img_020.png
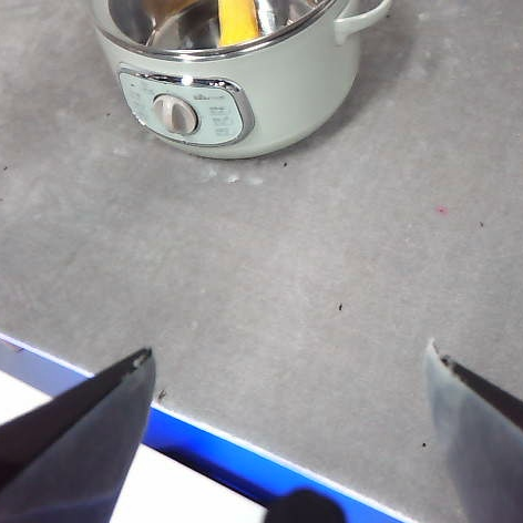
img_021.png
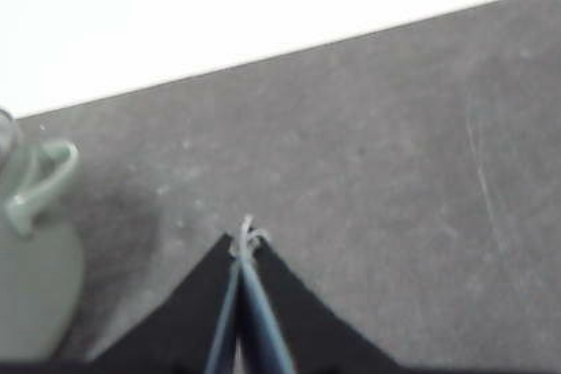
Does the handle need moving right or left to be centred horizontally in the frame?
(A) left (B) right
B
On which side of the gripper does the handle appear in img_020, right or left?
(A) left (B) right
B
